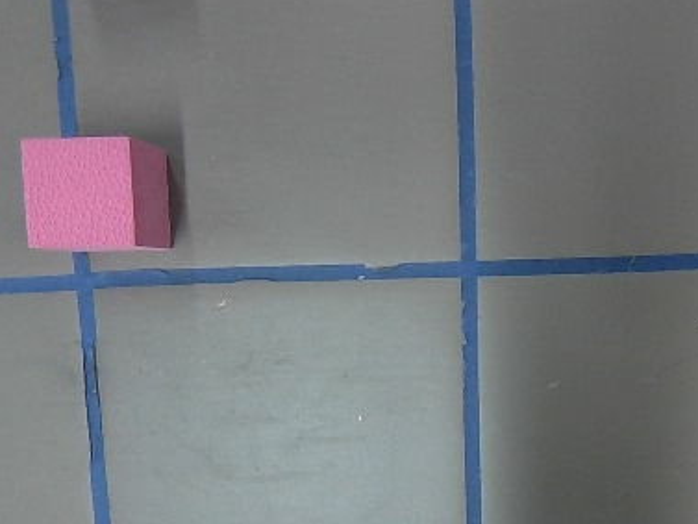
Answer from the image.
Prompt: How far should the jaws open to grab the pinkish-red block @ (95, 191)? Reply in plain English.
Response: The real-world width of the pinkish-red block @ (95, 191) is close to 7.7 centimetres.

